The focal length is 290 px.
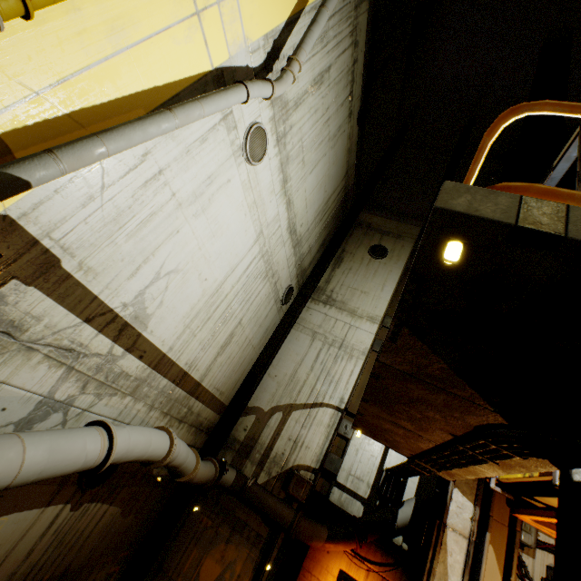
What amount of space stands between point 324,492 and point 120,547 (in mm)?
5135

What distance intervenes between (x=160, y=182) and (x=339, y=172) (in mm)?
8206

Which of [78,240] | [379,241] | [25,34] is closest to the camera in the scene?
[25,34]

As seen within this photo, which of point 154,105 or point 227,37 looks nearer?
point 154,105

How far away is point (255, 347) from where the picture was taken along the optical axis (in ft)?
32.3

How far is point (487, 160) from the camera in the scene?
15516mm

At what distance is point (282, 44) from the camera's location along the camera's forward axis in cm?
576

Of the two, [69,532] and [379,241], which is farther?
[379,241]

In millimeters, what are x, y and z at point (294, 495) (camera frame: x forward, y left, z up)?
(7965, -112, -5613)

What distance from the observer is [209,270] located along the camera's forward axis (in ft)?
20.3

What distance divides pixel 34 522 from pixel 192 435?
3.77 metres

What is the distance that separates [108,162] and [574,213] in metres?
4.45

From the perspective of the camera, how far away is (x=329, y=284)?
12047 millimetres

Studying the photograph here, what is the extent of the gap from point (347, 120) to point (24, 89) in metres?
9.39

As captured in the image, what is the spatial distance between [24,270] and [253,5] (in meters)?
5.30

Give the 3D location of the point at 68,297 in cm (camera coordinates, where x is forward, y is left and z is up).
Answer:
(380, 290, -9)

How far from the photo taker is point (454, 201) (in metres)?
1.40

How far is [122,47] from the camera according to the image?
11.0 ft

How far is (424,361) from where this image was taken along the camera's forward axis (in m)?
2.58

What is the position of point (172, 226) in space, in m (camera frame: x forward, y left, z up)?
(4.91, 1.99, 1.08)

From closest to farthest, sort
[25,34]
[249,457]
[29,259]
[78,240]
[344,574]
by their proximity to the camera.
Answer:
1. [25,34]
2. [29,259]
3. [78,240]
4. [344,574]
5. [249,457]

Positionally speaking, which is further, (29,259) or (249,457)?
(249,457)

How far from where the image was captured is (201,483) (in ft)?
22.3
